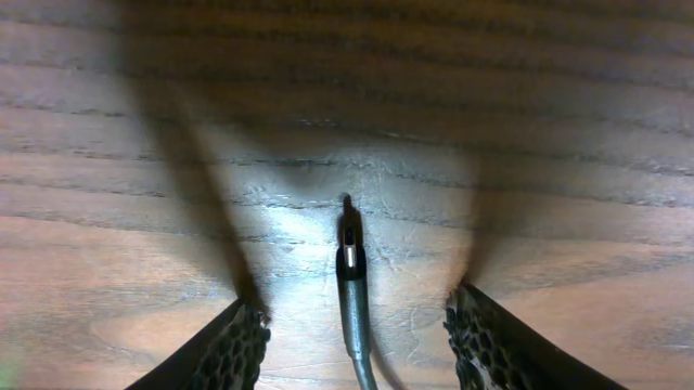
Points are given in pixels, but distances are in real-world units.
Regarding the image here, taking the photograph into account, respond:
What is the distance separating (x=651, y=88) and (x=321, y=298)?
0.273 ft

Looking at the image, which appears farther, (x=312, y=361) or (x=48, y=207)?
(x=312, y=361)

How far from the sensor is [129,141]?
6.2cm

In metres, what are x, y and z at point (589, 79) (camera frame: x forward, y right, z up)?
(0.059, 0.042, 0.019)

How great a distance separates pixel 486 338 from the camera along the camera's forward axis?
7.4 centimetres

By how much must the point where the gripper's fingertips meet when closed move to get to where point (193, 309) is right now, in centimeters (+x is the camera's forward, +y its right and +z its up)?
(0.0, -4.1, 0.3)

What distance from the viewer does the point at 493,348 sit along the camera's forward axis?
0.232ft

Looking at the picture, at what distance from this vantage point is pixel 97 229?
75mm

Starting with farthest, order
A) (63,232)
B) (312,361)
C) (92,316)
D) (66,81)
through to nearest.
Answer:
(312,361)
(92,316)
(63,232)
(66,81)

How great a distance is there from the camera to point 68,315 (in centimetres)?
9.4

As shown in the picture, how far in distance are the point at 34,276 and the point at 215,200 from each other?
0.053 metres

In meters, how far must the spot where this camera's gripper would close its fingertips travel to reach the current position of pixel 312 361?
0.033

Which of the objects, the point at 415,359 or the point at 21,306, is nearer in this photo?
the point at 21,306

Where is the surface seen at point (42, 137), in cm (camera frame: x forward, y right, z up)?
(6.1, -5.2, 1.0)

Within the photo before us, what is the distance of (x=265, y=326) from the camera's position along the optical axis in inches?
4.04

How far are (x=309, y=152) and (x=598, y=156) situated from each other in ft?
0.188

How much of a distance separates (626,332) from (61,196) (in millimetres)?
163

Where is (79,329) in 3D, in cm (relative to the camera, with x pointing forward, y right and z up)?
(9.9, -7.5, -3.9)

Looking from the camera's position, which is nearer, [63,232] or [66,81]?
[66,81]

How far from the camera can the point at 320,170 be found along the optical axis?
0.224 ft

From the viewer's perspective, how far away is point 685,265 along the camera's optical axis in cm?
9.4

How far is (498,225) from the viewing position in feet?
0.264

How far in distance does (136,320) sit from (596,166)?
120 millimetres

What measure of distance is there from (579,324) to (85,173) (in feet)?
0.458

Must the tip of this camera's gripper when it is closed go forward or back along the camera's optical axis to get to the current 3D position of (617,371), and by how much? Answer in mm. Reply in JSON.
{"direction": "forward", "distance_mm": 40}

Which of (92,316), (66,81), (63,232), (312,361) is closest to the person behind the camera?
(66,81)

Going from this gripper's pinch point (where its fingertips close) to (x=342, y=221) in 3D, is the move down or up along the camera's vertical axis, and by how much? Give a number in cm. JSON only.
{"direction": "up", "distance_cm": 2.9}
